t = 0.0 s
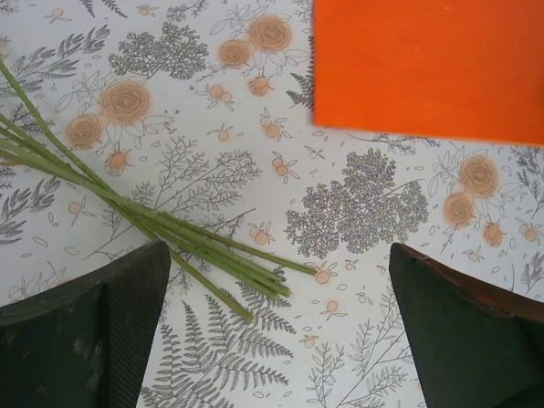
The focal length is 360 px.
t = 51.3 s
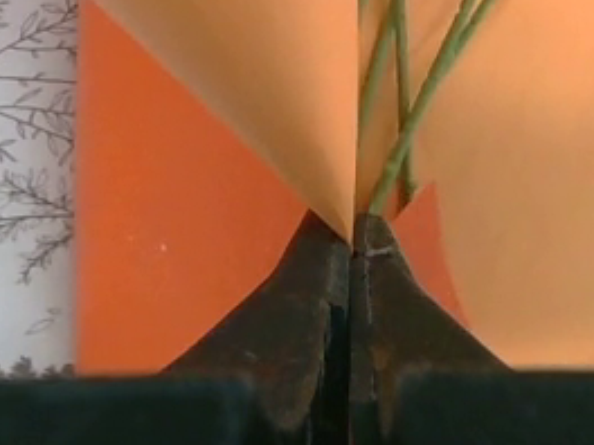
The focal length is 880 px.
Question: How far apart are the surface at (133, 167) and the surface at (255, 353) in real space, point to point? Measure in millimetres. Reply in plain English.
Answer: They're about 196 mm apart.

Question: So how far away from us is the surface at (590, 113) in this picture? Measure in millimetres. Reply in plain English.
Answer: Roughly 467 mm.

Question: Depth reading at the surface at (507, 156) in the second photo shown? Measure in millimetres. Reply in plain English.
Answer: Somewhere near 431 mm.

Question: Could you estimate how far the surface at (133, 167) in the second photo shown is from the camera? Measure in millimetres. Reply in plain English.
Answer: 277 mm from the camera.

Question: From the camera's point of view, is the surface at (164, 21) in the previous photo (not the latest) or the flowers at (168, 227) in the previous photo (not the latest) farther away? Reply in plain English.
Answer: The surface at (164, 21) in the previous photo (not the latest) is more distant.

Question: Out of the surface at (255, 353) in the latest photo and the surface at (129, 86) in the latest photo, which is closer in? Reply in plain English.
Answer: Looks like the surface at (255, 353) in the latest photo.

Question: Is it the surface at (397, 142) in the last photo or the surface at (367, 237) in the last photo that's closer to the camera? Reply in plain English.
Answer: That would be the surface at (367, 237) in the last photo.

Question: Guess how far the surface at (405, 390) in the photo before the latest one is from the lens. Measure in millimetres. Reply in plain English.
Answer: 284 mm or so.

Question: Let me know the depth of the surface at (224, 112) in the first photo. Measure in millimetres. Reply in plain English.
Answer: It's 314 mm away.

